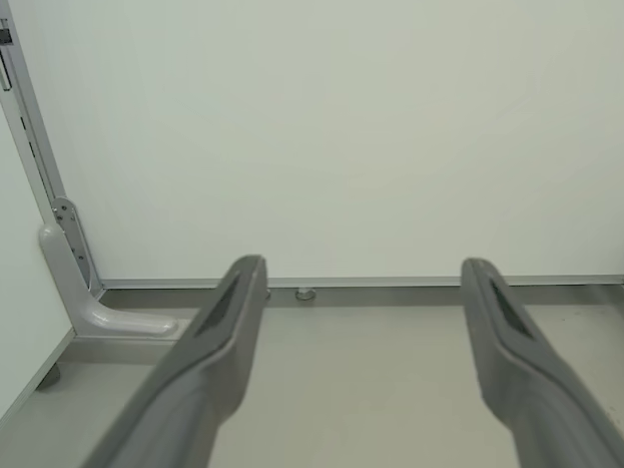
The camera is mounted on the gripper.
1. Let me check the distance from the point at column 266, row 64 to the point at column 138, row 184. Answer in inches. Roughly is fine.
~12 inches
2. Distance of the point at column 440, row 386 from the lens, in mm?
756 millimeters or so.
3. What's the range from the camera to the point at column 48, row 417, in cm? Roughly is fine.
Around 75 centimeters.
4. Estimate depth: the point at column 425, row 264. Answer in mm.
About 868 millimeters.
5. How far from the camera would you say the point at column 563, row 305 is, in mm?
921 millimeters from the camera.
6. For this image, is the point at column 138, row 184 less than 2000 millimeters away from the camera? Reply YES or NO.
YES
